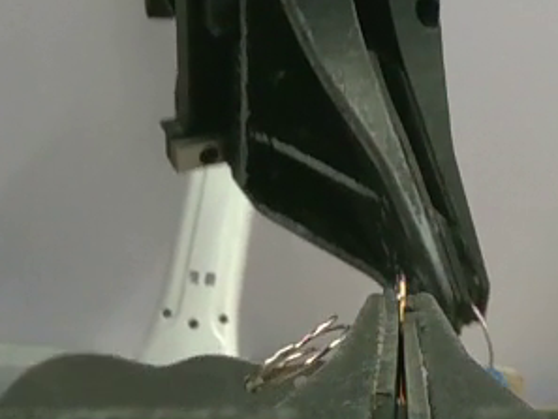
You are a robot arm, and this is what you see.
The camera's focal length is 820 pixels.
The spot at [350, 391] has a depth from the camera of 97 millimeters.
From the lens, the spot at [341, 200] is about 224 millimeters away.
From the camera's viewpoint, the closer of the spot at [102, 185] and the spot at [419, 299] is the spot at [419, 299].
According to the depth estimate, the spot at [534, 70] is 751 millimeters from the camera.
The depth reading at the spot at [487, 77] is 755 millimeters.
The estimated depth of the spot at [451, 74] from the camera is 757 millimeters.
